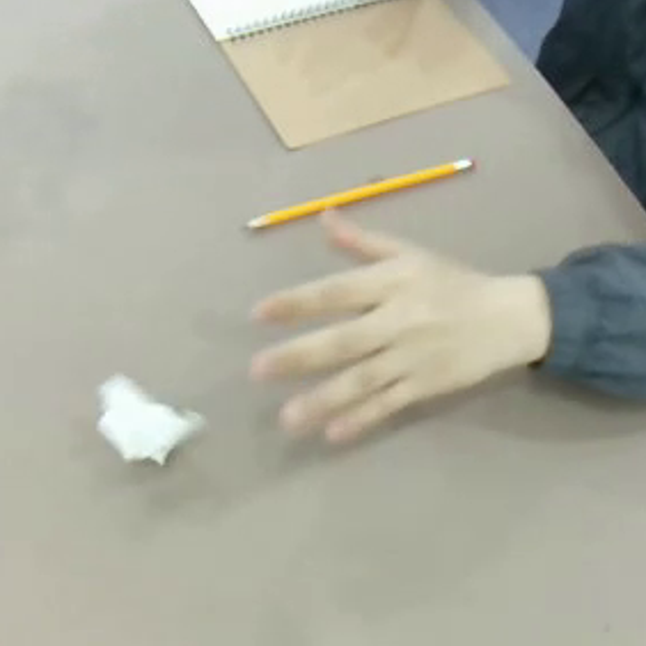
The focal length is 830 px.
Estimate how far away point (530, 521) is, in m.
0.506
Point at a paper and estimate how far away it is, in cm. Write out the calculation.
Pixel: (145, 429)
Opposite edges: (125, 459), (154, 402)
Size in the image = √((154 − 125)² + (459 − 402)²) = 64 px
Physical size ≈ 3.9 cm
Distance = focal length × physical size ÷ size in the image = 830 × 3.9 ÷ 64 = 50.6 cm
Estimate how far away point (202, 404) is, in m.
0.513
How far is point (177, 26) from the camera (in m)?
0.641
